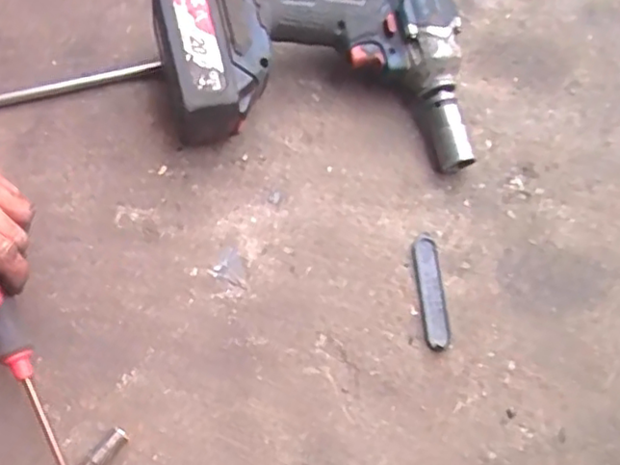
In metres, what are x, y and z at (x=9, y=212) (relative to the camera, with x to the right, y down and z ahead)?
(-0.207, -0.014, 0.440)

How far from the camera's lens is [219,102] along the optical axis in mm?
483

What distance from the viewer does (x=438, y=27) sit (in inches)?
21.58

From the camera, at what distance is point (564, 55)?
0.629 metres

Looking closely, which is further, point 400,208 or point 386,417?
point 400,208

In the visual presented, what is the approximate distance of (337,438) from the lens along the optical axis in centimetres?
47.9

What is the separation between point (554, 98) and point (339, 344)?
0.297 metres

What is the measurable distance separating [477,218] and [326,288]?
14.3cm

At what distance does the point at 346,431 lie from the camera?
18.94 inches

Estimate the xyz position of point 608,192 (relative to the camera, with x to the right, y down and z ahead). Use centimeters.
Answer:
(25.5, -3.4, 56.9)

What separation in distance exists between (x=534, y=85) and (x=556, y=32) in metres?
0.079

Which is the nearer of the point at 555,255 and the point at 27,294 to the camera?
the point at 27,294

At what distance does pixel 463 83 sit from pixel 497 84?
33mm

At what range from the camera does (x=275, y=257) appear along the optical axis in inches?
20.73

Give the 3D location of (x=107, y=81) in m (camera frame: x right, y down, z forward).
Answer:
(-0.178, -0.132, 0.565)

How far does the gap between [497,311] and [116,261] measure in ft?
1.005

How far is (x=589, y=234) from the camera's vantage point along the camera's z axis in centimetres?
55.3

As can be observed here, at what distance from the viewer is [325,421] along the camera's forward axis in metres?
0.482

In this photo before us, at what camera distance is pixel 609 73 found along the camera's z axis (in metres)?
0.626

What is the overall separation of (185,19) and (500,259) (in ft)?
1.032
